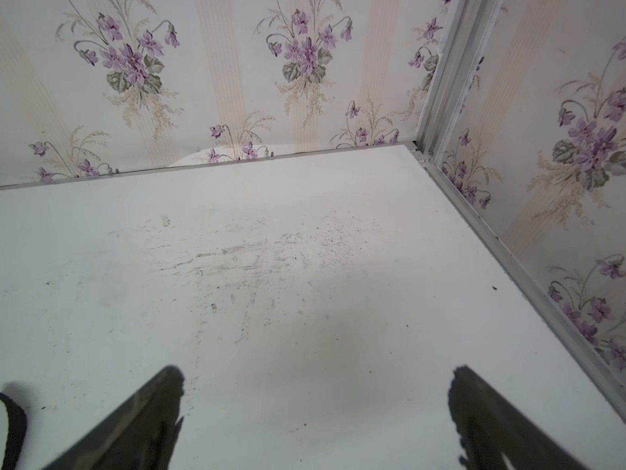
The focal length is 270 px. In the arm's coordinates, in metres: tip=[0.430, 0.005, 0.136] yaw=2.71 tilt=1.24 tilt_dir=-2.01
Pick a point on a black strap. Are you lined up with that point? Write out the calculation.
Black strap: pixel (12, 422)
Going straight down, the gripper lands at: (306, 448)
Offset right in the picture ≈ -0.209 m
Offset up in the picture ≈ 0.013 m
Picture right, in the arm's axes = (cos(yaw), sin(yaw)) = (cos(2.71), sin(2.71)) = (-0.908, 0.418)
Picture up, in the arm's axes = (-sin(yaw), cos(yaw)) = (-0.418, -0.908)
Move = offset right × picture right + offset up × picture up = -0.209 × (-0.908, 0.418) + 0.013 × (-0.418, -0.908) = (0.184, -0.099) m
New position = tip + move = (0.430, 0.005) + (0.184, -0.099) = (0.614, -0.094) m
Length of the move = √(0.184² + (-0.099)²) = 0.209 m
Lined up (within 0.02 m)? 0.209 ≥ 0.02, so no
